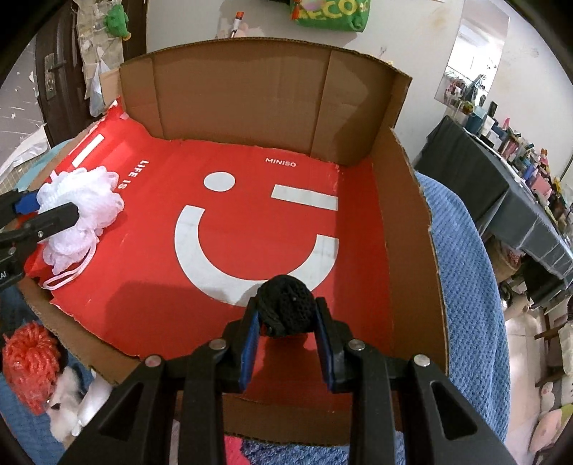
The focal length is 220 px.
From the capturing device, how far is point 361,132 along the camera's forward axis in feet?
0.68

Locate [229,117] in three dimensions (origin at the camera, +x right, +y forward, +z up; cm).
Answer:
(-6.8, 22.1, 15.5)

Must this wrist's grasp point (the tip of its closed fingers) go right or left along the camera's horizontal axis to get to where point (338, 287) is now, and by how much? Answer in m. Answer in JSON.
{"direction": "right", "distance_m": 0.036}

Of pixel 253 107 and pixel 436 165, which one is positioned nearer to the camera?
pixel 253 107

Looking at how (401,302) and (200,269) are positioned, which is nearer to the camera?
(401,302)

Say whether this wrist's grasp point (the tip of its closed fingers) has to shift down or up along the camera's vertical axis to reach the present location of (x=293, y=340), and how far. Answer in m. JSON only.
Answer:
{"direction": "down", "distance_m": 0.021}

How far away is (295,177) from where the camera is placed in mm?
225

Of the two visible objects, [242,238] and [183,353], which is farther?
[242,238]

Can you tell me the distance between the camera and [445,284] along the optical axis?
0.561 feet

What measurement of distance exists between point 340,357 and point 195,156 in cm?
25.2

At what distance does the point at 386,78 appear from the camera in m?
0.15

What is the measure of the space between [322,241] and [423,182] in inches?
8.74

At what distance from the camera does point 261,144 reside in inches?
9.66

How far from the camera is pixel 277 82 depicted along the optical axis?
0.590ft

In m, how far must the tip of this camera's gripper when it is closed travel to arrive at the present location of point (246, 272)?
0.04

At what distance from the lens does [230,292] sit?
0.14 m

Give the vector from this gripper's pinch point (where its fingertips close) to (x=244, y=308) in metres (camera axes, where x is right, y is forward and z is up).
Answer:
(-0.029, 0.008, -0.003)

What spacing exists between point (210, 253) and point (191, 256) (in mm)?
15

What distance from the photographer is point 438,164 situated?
0.84 m

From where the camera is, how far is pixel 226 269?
15.2 cm

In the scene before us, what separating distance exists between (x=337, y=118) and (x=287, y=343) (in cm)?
21.8

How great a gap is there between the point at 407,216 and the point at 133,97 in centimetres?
35.0

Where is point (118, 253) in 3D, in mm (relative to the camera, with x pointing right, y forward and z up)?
(-140, 143, -4)

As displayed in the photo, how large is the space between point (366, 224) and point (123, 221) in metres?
0.22

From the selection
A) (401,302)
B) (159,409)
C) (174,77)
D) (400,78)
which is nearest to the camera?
(159,409)

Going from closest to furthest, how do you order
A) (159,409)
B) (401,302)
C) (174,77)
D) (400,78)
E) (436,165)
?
(159,409) < (401,302) < (400,78) < (174,77) < (436,165)

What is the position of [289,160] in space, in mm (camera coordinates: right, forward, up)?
(3, 240, 102)
